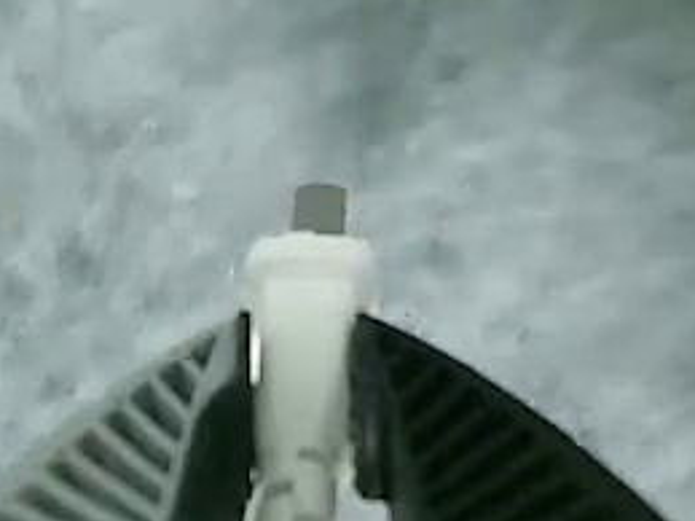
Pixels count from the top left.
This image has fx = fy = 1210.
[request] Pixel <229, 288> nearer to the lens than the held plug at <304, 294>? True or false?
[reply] False.
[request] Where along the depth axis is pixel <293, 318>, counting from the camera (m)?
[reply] 0.128 m.
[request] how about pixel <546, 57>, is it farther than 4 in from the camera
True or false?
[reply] True.
